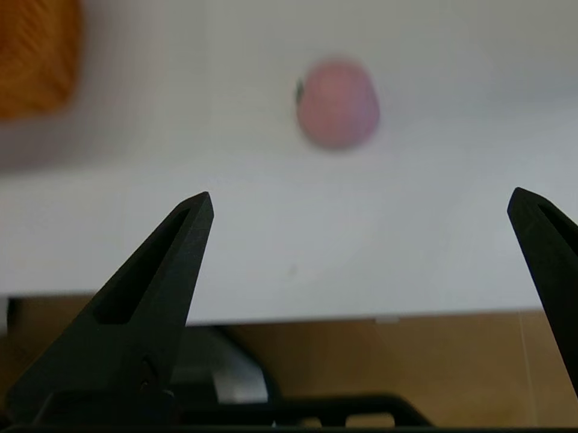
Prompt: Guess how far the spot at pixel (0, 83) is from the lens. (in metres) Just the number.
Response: 0.268

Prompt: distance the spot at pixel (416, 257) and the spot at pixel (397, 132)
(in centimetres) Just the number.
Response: 10.6

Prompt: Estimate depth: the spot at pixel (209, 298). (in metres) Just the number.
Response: 0.287

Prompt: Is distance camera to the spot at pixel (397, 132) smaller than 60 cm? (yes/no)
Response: yes

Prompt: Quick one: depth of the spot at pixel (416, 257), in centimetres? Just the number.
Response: 28.6

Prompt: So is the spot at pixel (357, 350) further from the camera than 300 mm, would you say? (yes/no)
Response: yes

